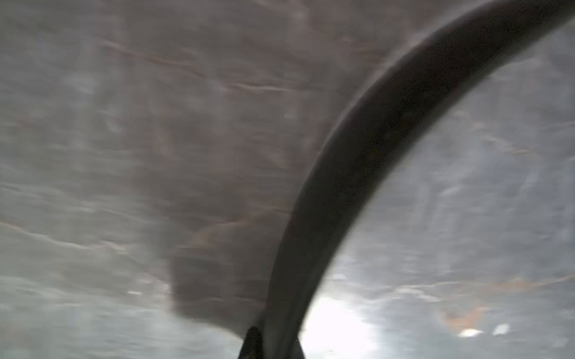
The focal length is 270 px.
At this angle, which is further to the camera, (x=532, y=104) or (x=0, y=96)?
(x=532, y=104)

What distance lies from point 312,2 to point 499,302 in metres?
0.12

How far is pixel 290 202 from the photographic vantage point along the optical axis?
0.08 metres

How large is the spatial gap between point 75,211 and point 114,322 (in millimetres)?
37

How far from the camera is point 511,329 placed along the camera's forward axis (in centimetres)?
11.3

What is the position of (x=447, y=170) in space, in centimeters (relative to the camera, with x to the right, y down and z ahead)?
(5.1, -0.2, 9.0)

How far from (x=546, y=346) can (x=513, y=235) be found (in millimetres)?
59

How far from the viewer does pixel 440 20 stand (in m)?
0.08

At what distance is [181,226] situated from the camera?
0.08m

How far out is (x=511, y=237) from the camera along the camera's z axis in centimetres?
10.1

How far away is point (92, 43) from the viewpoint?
0.217 feet

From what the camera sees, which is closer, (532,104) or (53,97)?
(53,97)

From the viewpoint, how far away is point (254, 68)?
0.242 ft

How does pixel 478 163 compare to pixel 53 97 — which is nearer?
pixel 53 97

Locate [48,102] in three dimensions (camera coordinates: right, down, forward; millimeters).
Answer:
(-63, -19, 67)

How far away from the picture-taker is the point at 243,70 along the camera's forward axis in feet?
0.24

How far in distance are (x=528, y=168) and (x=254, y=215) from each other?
0.303 ft

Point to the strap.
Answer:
(366,138)
